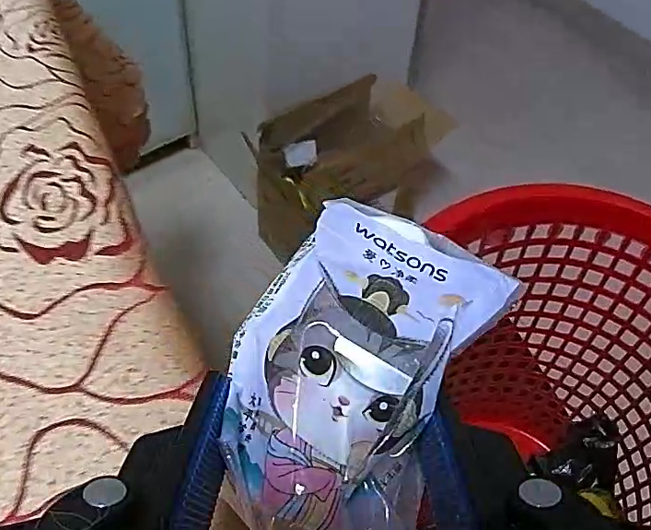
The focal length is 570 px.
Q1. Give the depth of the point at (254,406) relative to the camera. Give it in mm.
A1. Around 107 millimetres.

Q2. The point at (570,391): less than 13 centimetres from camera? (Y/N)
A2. N.

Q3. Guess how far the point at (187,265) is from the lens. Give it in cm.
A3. Around 102.9 centimetres.

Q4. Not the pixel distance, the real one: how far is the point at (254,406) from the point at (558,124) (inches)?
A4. Around 57.1 inches.

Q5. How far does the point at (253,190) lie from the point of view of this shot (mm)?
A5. Around 1078 millimetres.

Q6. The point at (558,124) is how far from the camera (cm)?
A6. Around 135.8 centimetres.

